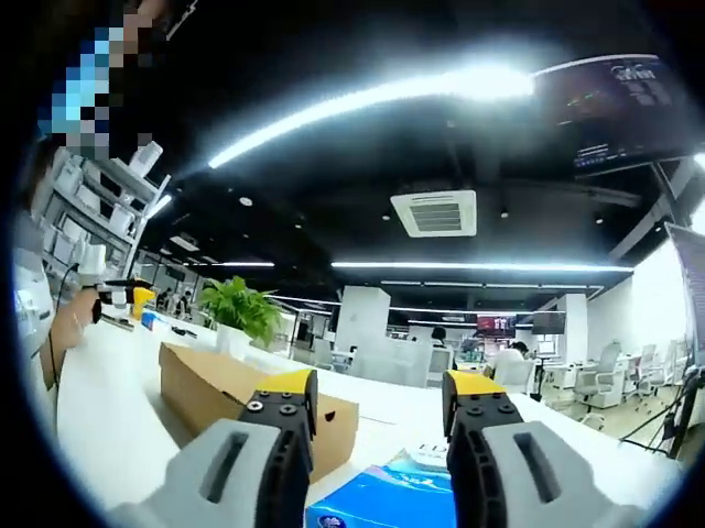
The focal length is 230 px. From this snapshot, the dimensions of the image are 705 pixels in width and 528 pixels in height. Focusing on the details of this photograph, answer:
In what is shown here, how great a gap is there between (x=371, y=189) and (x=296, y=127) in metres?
1.206

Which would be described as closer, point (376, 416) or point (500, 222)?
point (376, 416)

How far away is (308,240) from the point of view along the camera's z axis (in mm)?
4109

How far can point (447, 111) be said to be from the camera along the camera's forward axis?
1.596m

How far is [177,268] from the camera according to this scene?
4.611 metres

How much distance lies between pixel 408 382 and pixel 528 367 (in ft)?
6.304

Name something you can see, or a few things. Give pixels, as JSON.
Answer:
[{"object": "shoe box", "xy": [238, 397]}, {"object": "blue packet", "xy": [402, 498]}]

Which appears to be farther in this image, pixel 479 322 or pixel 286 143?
pixel 479 322

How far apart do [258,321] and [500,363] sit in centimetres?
254.4

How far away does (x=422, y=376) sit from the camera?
3.796 feet

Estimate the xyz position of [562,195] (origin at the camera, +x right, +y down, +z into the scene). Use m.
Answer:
(2.338, -0.900, 2.018)

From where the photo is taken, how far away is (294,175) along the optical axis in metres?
2.629

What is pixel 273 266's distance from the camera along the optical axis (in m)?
5.312

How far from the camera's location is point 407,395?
799 millimetres

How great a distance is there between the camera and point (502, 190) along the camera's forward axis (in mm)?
2283

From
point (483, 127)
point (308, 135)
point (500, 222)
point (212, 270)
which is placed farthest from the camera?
point (212, 270)

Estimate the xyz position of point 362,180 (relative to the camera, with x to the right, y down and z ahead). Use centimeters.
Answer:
(-10.4, -103.7, 261.0)

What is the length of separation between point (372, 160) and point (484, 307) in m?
4.697
